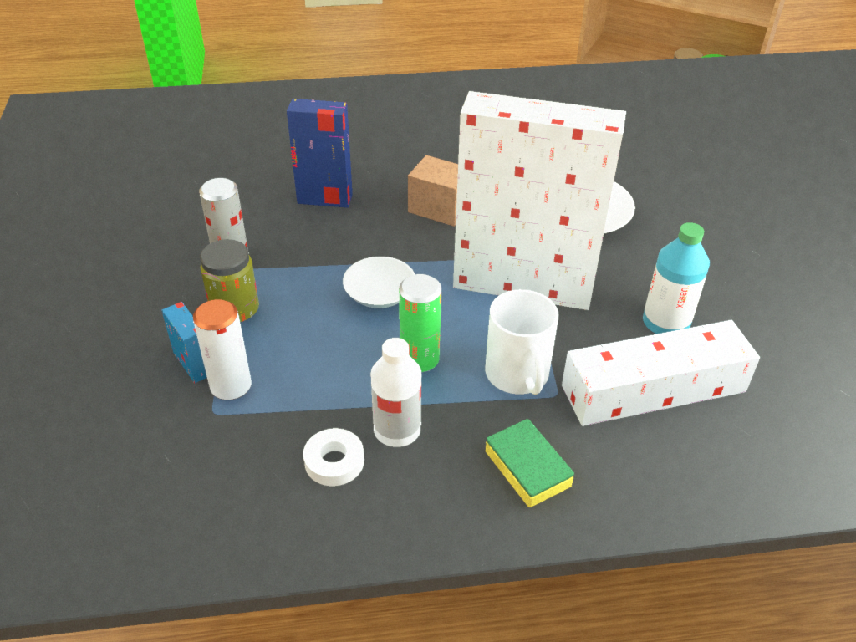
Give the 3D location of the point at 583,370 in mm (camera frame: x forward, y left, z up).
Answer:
(1068, -193, -61)

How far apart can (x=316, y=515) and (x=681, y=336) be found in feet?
1.68

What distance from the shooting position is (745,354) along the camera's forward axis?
1.09 metres

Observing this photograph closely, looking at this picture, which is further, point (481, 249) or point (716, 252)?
point (716, 252)

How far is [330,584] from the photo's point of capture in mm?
929

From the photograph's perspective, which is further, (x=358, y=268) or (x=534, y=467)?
(x=358, y=268)

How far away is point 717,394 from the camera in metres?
1.12

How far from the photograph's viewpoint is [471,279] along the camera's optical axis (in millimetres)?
1254

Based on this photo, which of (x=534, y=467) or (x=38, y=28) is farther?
(x=38, y=28)

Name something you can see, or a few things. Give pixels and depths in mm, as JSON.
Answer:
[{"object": "can", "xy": [222, 211], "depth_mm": 1220}, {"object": "mug", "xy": [521, 352], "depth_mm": 1073}]

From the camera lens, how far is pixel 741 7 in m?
2.39

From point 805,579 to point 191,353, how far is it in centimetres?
125.4

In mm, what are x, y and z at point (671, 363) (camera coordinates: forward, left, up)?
(1079, -304, -53)

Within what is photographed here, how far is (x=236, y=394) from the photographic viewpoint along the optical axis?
1106mm

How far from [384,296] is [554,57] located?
7.207 feet

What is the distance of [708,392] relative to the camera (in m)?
1.11

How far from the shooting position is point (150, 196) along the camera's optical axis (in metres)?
1.43

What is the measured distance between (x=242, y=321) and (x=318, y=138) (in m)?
0.32
